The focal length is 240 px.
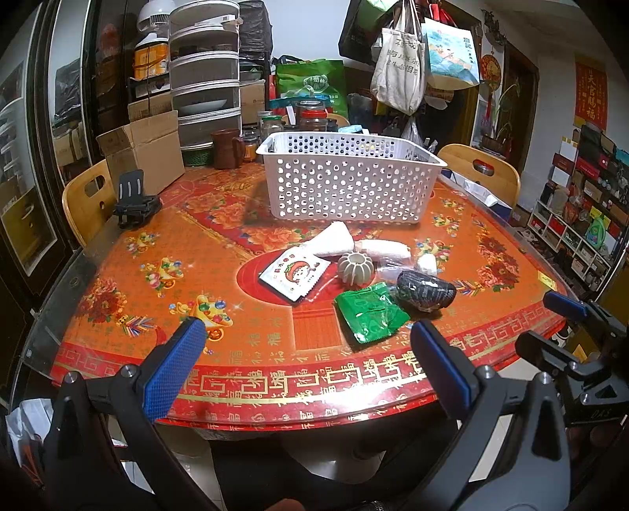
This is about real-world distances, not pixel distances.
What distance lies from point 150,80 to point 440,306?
4.870ft

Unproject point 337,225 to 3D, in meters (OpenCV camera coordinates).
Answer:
(0.043, -0.034, 0.355)

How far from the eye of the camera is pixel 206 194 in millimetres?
512

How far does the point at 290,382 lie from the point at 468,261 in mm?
326

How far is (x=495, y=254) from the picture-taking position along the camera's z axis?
0.347m

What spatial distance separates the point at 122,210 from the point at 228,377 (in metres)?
0.399

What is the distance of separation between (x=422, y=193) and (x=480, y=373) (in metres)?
0.353

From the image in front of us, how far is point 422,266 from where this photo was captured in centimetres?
29.2

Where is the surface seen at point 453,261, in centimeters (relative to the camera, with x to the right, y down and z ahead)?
(22.9, 2.1, 33.3)

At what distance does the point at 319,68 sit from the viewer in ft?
3.337

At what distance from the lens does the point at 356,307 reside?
24.8 cm

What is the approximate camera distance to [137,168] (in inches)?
16.79

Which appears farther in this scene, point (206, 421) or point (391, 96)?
point (391, 96)

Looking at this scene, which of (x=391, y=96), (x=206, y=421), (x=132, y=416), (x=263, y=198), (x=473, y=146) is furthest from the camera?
(x=473, y=146)

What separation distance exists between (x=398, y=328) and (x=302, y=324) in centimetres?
10.1

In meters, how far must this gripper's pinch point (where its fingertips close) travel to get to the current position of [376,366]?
0.128

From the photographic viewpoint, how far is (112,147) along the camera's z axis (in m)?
0.384

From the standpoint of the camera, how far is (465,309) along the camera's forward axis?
25.7 cm

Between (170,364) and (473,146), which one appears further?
(473,146)

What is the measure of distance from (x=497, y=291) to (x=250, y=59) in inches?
50.97

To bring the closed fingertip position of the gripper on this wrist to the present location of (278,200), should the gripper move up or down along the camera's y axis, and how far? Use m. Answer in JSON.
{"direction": "up", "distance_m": 0.112}

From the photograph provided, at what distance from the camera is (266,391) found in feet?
0.611

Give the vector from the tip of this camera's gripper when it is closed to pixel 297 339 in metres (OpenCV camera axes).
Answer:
(-0.011, 0.057, 0.103)

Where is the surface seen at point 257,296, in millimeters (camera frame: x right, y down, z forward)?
(-60, 57, 280)

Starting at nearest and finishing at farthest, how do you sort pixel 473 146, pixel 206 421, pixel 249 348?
pixel 206 421, pixel 249 348, pixel 473 146

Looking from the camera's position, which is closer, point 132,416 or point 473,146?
point 132,416

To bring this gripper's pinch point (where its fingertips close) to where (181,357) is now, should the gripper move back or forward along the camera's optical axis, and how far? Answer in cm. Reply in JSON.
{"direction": "back", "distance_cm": 4.8}
